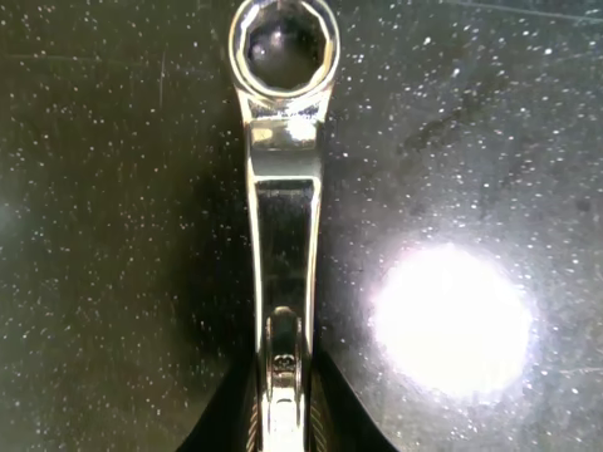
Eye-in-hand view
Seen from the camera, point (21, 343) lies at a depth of four inches.
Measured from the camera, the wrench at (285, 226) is four inches away.
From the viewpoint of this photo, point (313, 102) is four inches away.
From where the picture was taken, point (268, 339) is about four inches away.
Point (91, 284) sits four inches from the camera.
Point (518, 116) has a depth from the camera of four inches.
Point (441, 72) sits four inches from the camera.
